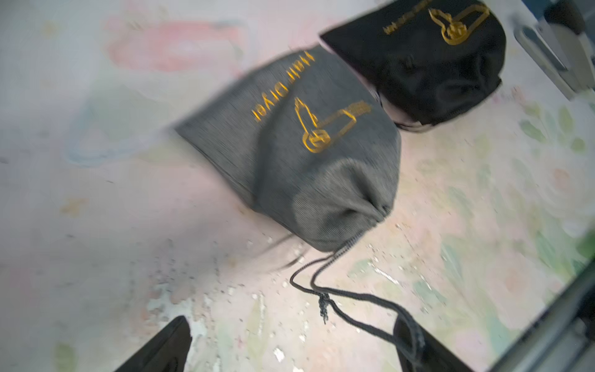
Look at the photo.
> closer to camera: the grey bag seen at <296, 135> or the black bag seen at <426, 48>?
The grey bag
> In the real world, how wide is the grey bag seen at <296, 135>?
Around 20.8 cm
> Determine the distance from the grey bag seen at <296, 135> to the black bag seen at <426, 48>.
Around 19.1 cm
